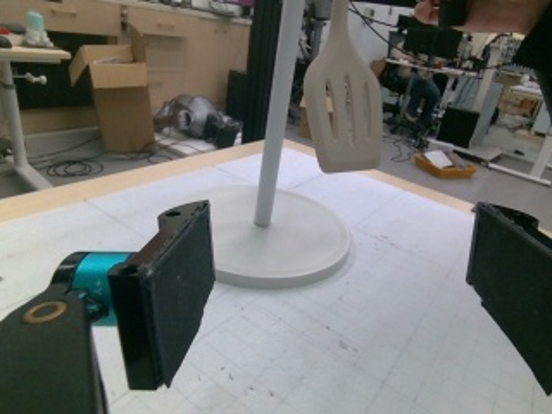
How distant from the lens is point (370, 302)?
0.344m

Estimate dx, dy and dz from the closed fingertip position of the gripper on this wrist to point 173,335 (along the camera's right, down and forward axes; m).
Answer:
(-0.039, 0.018, -0.036)

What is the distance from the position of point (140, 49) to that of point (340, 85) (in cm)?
236.3

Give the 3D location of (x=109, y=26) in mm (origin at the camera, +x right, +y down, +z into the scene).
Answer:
(-1049, -1144, 2448)

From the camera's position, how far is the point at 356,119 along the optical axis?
0.961ft

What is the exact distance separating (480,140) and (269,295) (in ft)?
12.367

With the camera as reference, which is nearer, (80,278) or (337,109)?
(80,278)

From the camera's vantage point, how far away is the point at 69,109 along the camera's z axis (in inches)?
95.80

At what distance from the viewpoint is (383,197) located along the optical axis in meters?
0.578

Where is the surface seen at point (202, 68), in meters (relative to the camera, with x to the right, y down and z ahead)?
(-0.588, -1.129, 3.091)

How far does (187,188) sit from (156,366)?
458mm

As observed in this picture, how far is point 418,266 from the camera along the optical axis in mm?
410

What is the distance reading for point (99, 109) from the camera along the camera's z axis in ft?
6.938

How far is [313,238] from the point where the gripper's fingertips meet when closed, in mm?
306

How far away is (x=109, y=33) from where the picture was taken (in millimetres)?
2461

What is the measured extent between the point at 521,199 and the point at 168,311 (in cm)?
302.5

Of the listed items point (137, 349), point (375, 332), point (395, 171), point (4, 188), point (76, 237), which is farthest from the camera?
point (395, 171)

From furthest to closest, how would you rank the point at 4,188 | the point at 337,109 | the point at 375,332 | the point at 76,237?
1. the point at 4,188
2. the point at 76,237
3. the point at 375,332
4. the point at 337,109

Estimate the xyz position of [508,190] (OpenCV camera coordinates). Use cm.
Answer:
(173.7, -12.3, 266.1)

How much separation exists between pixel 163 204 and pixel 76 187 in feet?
0.387

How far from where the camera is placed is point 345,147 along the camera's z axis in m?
0.294

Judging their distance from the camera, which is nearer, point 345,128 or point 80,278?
point 80,278

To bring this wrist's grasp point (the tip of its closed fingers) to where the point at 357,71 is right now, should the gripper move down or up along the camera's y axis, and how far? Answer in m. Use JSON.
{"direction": "up", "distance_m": 0.112}

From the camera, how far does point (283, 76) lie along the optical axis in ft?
1.167

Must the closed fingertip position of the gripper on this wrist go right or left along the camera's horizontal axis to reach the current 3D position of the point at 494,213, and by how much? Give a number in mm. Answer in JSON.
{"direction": "right", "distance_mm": 34}

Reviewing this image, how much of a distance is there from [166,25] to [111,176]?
8.504 ft

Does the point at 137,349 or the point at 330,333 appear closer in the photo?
the point at 137,349
